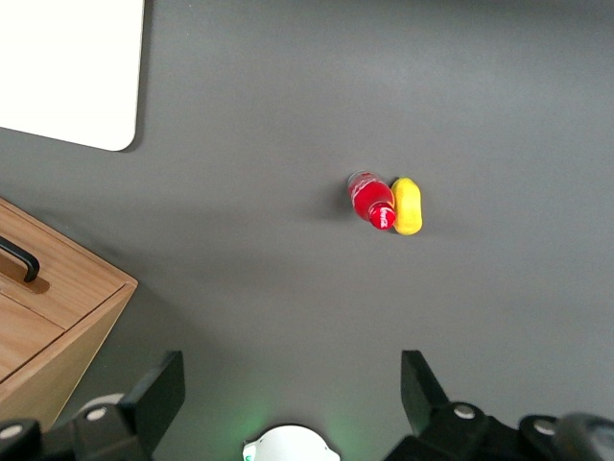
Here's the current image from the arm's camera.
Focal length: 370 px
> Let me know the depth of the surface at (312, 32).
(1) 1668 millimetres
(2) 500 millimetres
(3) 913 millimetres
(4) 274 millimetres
2
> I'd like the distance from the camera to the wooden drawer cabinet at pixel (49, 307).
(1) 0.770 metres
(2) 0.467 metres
2
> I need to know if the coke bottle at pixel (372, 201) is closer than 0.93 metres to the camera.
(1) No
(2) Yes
2
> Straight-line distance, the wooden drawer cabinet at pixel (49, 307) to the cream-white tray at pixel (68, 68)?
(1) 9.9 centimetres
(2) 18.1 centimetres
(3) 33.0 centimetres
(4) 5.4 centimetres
3
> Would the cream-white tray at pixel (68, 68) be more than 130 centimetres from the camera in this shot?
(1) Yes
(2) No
2
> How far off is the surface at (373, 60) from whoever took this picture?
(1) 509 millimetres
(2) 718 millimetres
1
